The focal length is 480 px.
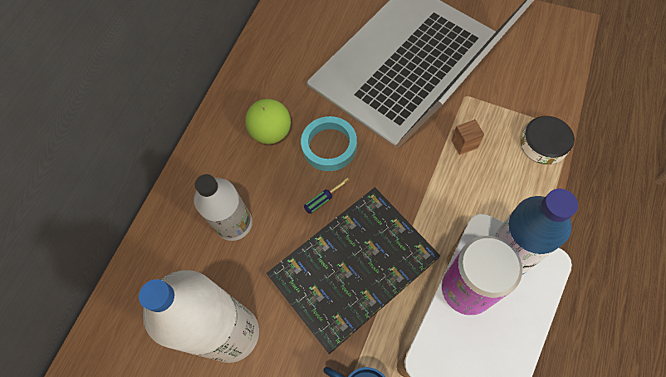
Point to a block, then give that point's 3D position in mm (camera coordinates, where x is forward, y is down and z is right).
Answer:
(467, 137), at (819, -88, 233)

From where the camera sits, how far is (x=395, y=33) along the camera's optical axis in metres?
0.972

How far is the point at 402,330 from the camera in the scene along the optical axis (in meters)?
0.748

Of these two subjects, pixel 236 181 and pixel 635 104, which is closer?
pixel 236 181

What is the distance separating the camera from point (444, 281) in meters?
0.582

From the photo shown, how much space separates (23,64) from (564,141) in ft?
2.664

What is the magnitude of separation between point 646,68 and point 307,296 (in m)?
1.695

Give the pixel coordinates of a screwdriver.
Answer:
(322,198)

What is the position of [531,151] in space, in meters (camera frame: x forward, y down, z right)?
(0.836, -0.065, 0.350)

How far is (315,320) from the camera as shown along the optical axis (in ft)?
2.436

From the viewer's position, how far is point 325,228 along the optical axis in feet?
2.633

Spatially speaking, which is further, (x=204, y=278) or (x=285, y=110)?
(x=285, y=110)

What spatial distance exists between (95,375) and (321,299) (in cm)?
37.0

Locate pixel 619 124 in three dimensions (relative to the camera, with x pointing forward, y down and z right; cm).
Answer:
(167.3, -22.6, 101.6)

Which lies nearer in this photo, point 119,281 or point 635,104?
point 119,281

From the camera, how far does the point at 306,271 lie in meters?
0.774

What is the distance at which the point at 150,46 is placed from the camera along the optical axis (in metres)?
0.760

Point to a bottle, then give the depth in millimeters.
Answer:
(222, 208), 711 millimeters

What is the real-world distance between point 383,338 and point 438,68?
0.522 metres

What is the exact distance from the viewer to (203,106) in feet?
3.080

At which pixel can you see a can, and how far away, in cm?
(547, 139), 82.9 cm
